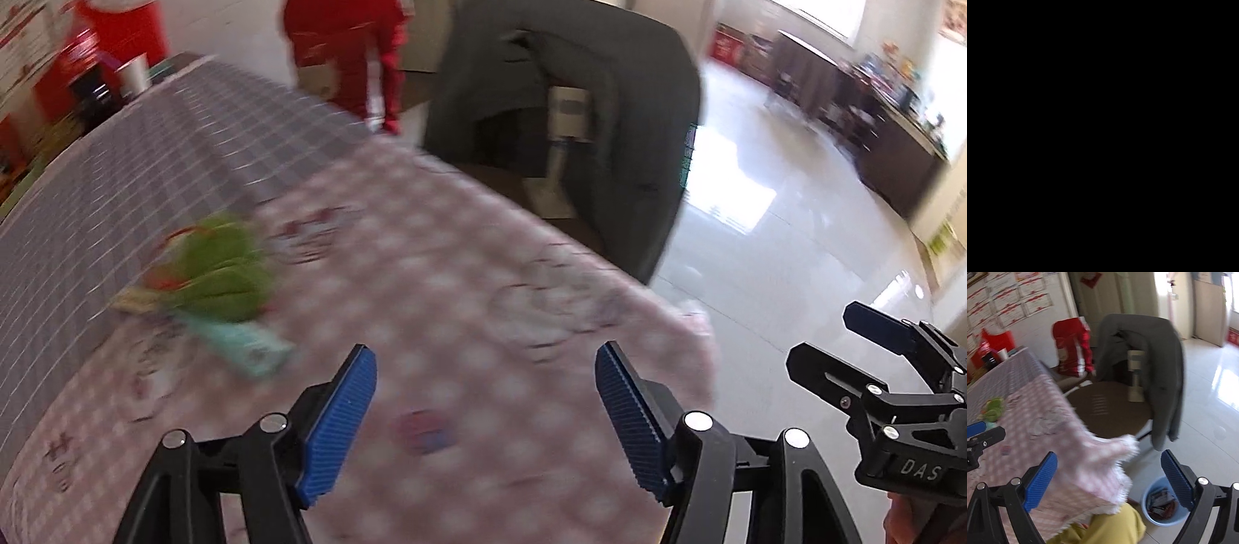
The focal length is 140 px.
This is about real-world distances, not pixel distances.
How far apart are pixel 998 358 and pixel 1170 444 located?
147.4 cm

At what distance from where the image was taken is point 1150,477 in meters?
0.754

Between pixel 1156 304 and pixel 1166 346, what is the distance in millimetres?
1555

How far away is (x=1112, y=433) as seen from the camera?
54.8cm

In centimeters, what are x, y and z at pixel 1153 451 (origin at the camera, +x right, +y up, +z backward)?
(34.3, -29.8, -87.5)

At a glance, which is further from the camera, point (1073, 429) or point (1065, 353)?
point (1065, 353)

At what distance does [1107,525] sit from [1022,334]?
4.999 ft

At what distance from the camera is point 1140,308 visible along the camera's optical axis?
1.539 metres

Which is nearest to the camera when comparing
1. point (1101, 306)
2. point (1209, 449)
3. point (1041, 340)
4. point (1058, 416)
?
point (1058, 416)

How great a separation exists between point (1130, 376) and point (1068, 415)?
576mm

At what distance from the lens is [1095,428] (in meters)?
0.576

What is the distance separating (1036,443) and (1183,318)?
3.143m

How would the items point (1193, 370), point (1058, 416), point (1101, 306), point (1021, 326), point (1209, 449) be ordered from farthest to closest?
point (1101, 306)
point (1193, 370)
point (1021, 326)
point (1209, 449)
point (1058, 416)

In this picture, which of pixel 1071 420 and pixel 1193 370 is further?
pixel 1193 370

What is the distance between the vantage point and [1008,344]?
872 mm

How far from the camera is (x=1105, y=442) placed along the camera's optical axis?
0.727ft

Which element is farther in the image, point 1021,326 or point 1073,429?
point 1021,326

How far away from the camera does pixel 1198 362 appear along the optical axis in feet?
5.232

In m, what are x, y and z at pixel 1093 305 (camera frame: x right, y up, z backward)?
(-0.183, 1.717, -1.864)

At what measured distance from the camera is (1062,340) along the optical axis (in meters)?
0.945

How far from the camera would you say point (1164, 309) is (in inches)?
55.94

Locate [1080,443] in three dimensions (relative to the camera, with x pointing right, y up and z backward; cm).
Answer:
(-3.3, -5.1, -19.3)

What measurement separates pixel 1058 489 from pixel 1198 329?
3.498 metres
